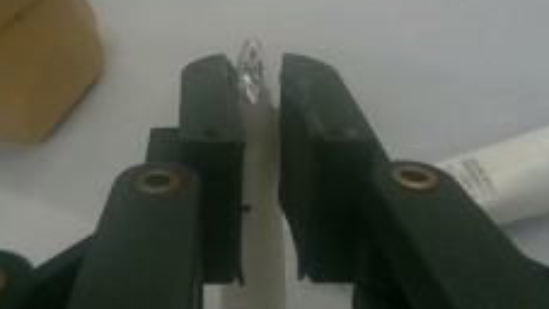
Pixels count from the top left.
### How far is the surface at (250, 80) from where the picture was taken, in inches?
3.6

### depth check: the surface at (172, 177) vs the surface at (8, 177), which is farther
surface at (8, 177)

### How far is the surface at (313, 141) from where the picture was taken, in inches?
3.0

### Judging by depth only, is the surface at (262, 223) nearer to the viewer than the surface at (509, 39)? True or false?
true

